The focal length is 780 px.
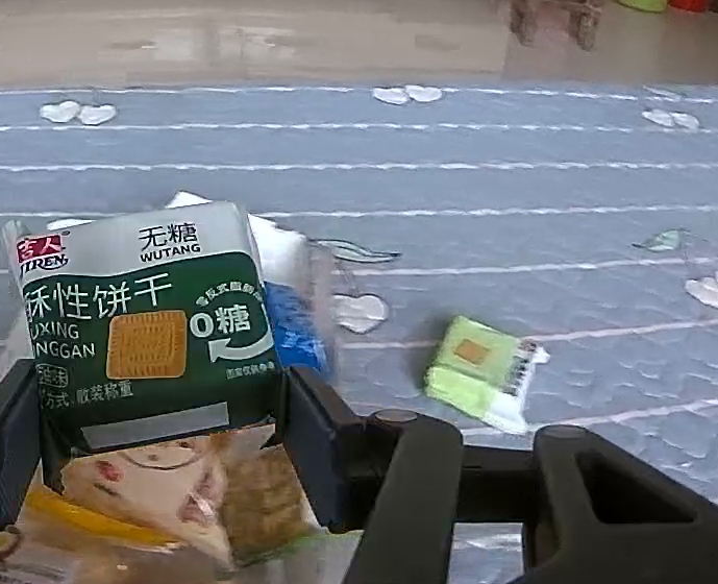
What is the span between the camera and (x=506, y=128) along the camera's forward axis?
69.9 centimetres

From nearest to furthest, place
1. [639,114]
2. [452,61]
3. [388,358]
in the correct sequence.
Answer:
[388,358]
[639,114]
[452,61]

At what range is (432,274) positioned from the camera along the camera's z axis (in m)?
0.507

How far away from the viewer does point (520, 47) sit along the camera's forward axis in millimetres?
2347

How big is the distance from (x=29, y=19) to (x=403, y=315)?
223.0cm

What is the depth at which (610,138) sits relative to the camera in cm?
71.1

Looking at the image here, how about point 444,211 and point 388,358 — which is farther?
point 444,211

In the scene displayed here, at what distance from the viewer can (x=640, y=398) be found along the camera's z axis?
433 millimetres

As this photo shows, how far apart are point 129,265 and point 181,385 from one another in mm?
23

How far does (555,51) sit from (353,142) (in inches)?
76.14

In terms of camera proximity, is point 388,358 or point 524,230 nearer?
point 388,358

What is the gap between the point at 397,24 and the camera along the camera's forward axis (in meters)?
2.410

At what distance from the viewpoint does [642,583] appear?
6.5 cm

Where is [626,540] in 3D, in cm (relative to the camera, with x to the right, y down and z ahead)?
(2.7, 2.4, 7.1)

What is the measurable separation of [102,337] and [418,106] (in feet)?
2.066

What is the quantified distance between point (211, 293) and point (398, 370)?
11.98 inches

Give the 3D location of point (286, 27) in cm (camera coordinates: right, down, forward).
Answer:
(-20.8, -80.9, 231.1)

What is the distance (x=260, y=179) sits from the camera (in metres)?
0.584

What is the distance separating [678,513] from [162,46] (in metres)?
2.240

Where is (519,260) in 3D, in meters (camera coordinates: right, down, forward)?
(0.111, -0.020, 0.533)

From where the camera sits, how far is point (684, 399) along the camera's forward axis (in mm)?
436

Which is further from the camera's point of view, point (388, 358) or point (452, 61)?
point (452, 61)

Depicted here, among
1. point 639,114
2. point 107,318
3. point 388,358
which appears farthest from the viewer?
point 639,114
